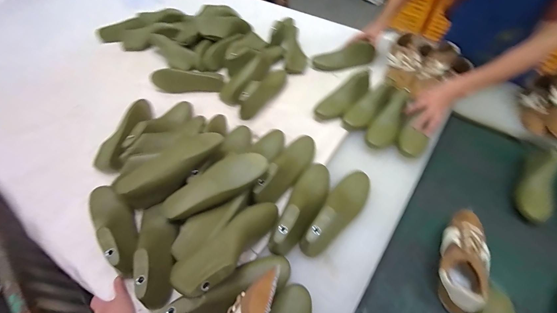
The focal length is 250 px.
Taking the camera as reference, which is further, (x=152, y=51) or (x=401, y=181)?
(x=152, y=51)

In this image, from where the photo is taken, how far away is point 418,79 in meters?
0.842

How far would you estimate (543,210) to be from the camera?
2.084ft

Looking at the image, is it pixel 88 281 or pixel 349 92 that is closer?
pixel 88 281

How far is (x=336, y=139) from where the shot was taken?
2.442 ft

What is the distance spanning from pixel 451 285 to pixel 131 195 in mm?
701

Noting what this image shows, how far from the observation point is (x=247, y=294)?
17.08 inches

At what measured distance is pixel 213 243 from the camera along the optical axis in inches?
19.56

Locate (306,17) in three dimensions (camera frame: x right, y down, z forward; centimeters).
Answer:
(14.8, -75.2, 133.3)

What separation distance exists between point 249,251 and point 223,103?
20.26 inches

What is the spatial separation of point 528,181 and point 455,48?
47.3cm

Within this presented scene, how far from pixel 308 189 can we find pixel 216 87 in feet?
1.749

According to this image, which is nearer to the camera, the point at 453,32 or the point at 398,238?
the point at 398,238

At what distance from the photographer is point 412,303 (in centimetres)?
54.1

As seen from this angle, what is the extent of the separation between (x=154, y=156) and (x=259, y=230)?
0.997 ft

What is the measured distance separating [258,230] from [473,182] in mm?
653

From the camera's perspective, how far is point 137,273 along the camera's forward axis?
0.460 meters

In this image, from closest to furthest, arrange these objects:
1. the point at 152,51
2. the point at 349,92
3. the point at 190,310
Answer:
the point at 190,310, the point at 349,92, the point at 152,51

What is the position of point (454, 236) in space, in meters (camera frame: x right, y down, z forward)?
(0.410, 0.187, 0.577)

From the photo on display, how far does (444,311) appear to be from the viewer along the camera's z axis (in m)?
0.529

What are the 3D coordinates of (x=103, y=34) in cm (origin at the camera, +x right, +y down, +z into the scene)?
(-77.2, -53.9, 109.2)

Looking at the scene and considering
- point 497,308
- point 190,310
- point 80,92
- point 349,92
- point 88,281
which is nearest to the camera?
point 190,310

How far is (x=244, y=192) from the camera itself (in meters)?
0.563
